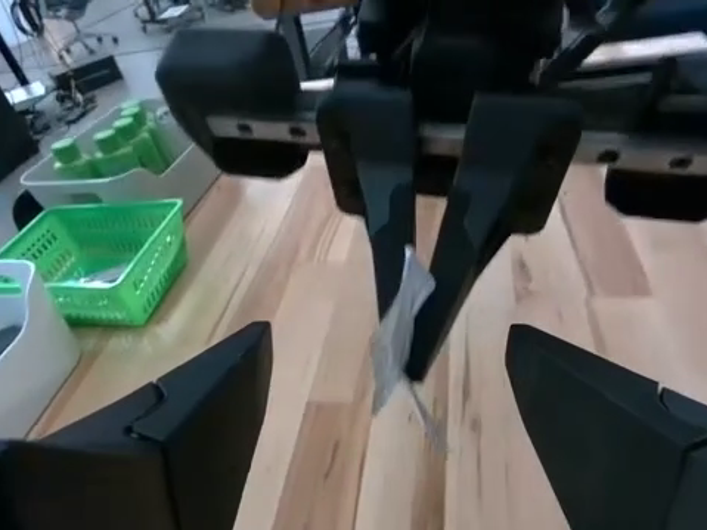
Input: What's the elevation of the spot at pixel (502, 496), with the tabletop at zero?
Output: 0 millimeters.
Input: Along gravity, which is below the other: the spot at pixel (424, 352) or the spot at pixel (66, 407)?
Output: The spot at pixel (66, 407).
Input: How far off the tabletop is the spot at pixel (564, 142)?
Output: 182 millimeters.
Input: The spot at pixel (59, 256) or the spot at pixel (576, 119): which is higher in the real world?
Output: The spot at pixel (576, 119).
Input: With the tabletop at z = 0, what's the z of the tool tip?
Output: 162 millimeters.
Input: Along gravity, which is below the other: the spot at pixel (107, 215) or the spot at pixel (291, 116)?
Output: The spot at pixel (107, 215).
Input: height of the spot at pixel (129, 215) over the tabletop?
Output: 51 millimeters.
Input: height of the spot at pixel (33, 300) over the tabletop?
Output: 70 millimeters.
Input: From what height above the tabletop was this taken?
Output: 246 millimeters.
